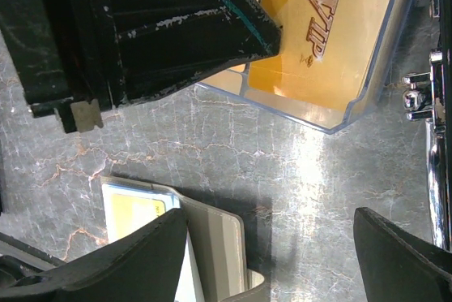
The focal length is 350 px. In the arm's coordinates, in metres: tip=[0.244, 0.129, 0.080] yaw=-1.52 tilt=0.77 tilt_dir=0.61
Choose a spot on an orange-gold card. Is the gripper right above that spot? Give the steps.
Orange-gold card: at (328, 10)
Going straight down, the gripper lands at: (327, 175)
Gap right in the image ≈ 0.007 m
Gap up in the image ≈ 0.087 m
Image right, in the arm's axes = (cos(yaw), sin(yaw)) = (cos(-1.52), sin(-1.52)) = (0.051, -0.999)
Image up, in the arm's axes = (-sin(yaw), cos(yaw)) = (0.999, 0.051)
Move = gap right × image right + gap up × image up = 0.007 × (0.051, -0.999) + 0.087 × (0.999, 0.051) = (0.087, -0.003) m
Target = tip + move = (0.244, 0.129) + (0.087, -0.003) = (0.331, 0.126) m
Length of the move = √(0.087² + (-0.003)²) = 0.087 m
Lined up (within 0.02 m)? 0.087 ≥ 0.02, so no
